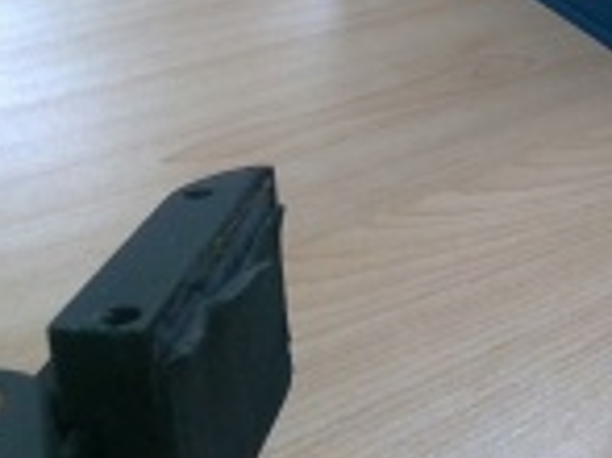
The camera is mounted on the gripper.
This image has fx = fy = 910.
The photo places the point at (68,77) at a depth of 32.6 centimetres.
In the depth comparison of the point at (18,106) and the point at (455,272), the closer one is the point at (455,272).
Comparing how far the point at (93,193) and the point at (464,455) are from the camera, the farther is the point at (93,193).
Ranking the point at (430,6) and the point at (197,414) by depth, the farther comes out as the point at (430,6).
